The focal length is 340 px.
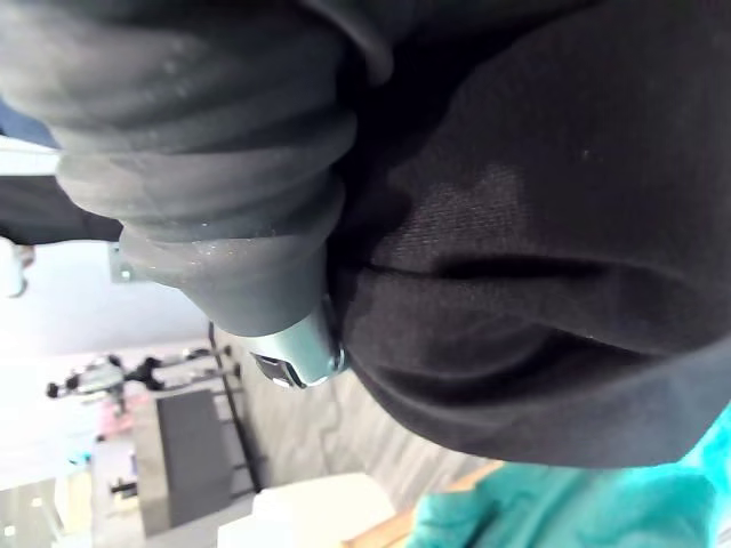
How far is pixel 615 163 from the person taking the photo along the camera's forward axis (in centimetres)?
5.3

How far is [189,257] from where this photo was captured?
0.197ft

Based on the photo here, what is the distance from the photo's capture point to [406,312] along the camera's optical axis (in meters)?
0.07

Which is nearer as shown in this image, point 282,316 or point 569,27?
point 569,27

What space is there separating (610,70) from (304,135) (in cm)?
4.3

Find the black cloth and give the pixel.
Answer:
(548, 287)

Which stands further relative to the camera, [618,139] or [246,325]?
[246,325]

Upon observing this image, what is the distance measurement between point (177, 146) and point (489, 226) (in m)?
0.05

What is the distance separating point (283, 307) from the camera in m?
0.07

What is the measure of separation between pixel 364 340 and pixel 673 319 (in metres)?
0.06

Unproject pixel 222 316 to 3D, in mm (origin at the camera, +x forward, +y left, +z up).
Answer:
(71, 28, -6)

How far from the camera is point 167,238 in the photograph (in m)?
0.06

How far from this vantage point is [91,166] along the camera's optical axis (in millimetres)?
52

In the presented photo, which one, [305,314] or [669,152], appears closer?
[669,152]

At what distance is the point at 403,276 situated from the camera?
2.77 inches

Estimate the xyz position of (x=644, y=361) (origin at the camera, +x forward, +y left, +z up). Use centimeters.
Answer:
(7.3, -6.1, -1.6)

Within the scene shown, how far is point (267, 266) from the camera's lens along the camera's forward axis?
0.199 ft

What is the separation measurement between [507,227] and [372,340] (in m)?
0.04
